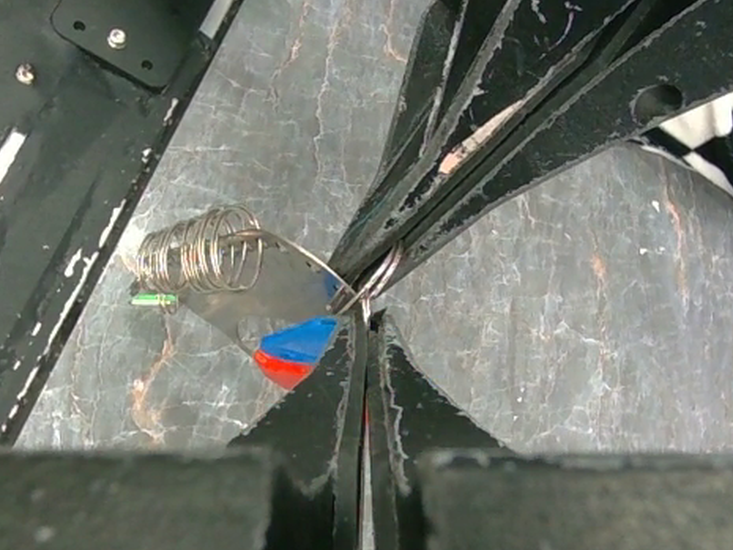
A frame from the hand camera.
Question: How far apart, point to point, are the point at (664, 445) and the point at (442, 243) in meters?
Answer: 0.477 m.

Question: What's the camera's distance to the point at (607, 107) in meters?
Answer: 0.127 m.

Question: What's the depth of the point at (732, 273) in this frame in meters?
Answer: 0.620 m.

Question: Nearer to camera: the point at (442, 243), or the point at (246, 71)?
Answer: The point at (442, 243).

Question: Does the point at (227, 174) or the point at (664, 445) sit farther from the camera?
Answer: The point at (664, 445).

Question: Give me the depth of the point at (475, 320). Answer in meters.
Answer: 0.479 m.

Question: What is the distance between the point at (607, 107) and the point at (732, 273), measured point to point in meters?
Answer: 0.574 m.

